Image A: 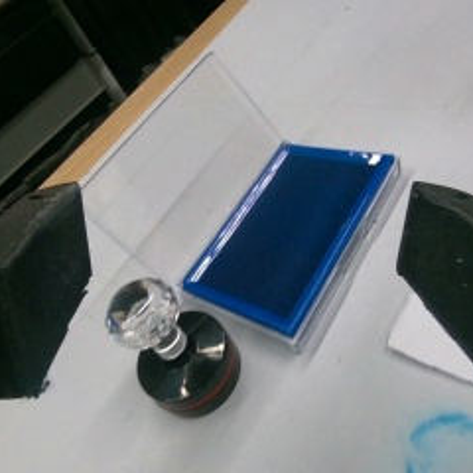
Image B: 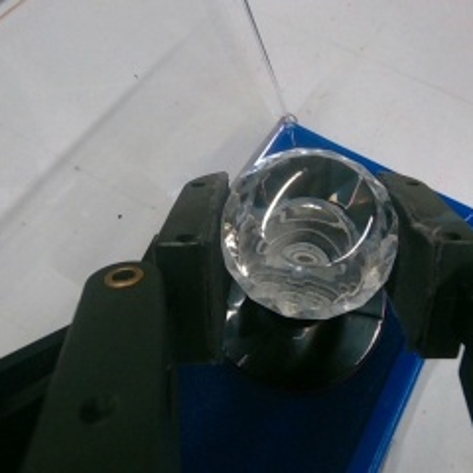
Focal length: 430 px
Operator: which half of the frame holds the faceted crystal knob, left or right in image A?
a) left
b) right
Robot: a
